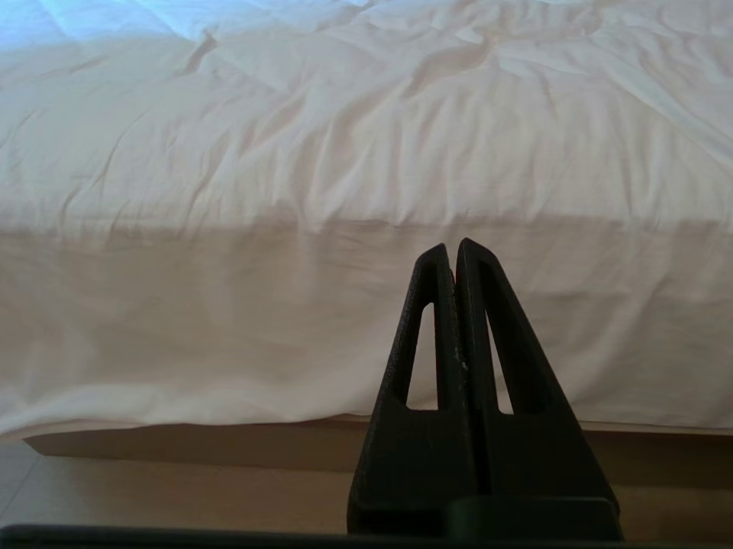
From the viewpoint of this photo, the surface at [284, 230] is 37.1 cm away.
The surface at [298, 126] has a depth from the camera of 39.9 cm.
The camera sees the surface at [327, 338] at a depth of 42.2 cm.
By my estimate, the surface at [14, 494] is 81.5 cm from the camera.
From where the picture was taken, the surface at [344, 232] is about 36.4 cm away.
From where the picture was taken, the surface at [608, 231] is about 33.7 cm away.
Straight-line distance, the surface at [327, 338] to the surface at [608, 231]: 23.7 cm.
